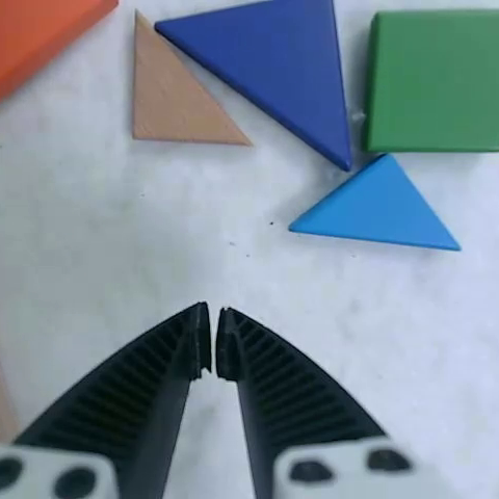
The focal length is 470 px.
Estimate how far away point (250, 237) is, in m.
0.143
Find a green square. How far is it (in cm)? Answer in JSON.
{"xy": [441, 78], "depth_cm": 12.2}
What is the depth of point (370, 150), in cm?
12.7
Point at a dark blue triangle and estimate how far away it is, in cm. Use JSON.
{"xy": [272, 63], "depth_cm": 12.6}
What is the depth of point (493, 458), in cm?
15.2
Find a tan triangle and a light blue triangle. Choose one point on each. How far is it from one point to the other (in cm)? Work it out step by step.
Tan triangle: pixel (169, 104), depth ≈ 13.1 cm
Light blue triangle: pixel (378, 207), depth ≈ 13.1 cm
Difference in the image plane ≈ 6.5 cm
Depth difference = 13.1 - 13.1 = 0.0 cm
Total distance = √(difference in the image plane² + depth difference²) = √(6.5² + 0.0²) = 6.5 cm
